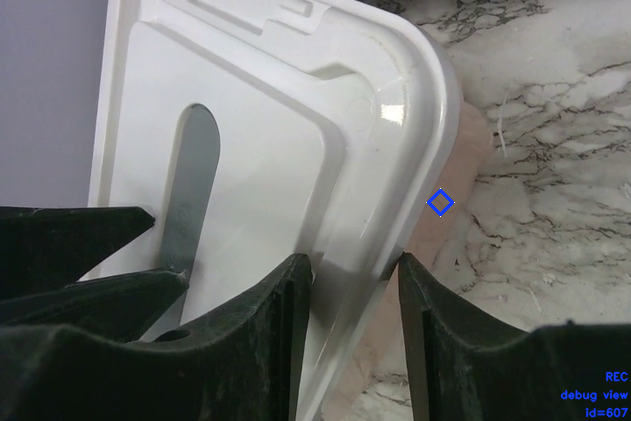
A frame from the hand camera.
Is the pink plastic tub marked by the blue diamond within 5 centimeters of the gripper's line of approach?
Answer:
no
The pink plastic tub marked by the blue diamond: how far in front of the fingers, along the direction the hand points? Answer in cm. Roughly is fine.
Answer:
10 centimeters
